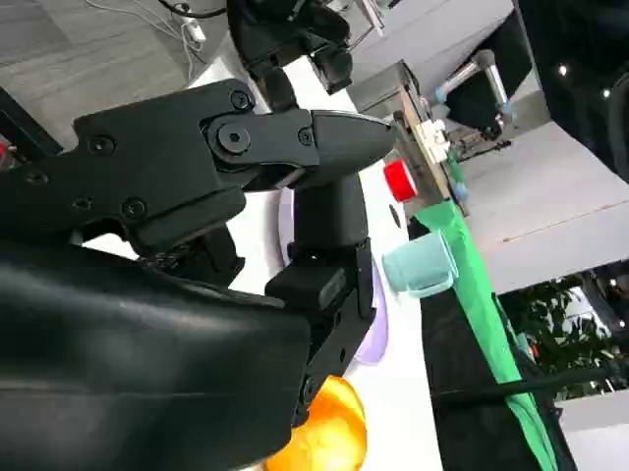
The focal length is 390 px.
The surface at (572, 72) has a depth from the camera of 3.440 m.
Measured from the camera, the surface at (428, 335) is 0.934 m away.
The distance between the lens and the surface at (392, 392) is 0.441 m.
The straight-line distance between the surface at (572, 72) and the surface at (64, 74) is 4.002 m.
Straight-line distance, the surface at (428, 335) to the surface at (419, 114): 1.532 m.
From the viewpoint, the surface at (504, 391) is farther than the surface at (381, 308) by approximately 0.318 m.
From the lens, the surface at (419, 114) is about 2.118 m away.
